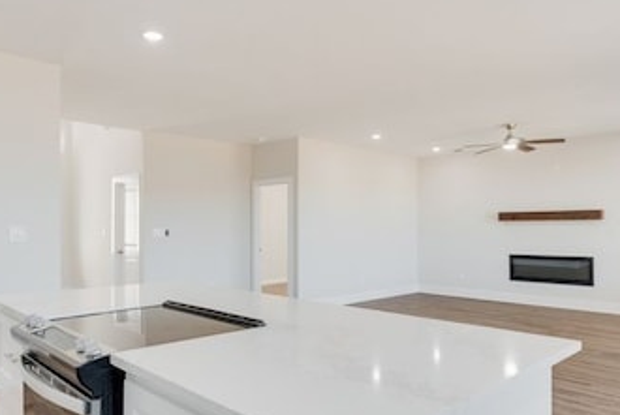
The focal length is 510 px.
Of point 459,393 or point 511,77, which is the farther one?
point 511,77

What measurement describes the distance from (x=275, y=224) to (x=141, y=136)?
167 inches

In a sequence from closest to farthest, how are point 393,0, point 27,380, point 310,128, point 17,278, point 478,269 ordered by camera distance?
point 27,380 → point 393,0 → point 17,278 → point 310,128 → point 478,269

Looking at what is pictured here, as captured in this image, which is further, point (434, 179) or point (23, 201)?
point (434, 179)

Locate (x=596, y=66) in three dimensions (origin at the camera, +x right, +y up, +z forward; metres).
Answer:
(2.27, 1.12, 4.29)

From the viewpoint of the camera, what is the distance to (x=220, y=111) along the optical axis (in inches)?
220

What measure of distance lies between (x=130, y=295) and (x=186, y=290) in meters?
0.29

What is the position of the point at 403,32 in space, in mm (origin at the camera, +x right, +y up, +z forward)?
(599, 1149, 3450)

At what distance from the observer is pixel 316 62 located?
4.02 m

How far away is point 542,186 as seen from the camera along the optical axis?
788 cm

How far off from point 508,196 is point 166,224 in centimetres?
527

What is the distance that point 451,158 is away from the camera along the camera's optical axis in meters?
8.89

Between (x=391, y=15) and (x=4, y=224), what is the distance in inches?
120

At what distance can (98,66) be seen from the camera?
3.97 m

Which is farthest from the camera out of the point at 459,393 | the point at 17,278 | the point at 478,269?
the point at 478,269

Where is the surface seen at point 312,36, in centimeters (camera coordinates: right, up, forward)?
(0, 115, 347)

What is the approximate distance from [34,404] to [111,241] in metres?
6.50

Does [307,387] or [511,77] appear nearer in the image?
[307,387]

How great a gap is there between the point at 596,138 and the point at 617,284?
203 cm

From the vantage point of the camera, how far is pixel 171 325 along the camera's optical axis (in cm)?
173

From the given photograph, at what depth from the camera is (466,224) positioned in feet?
28.4

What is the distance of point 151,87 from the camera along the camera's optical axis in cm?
459

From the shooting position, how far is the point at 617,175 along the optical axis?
23.7 ft
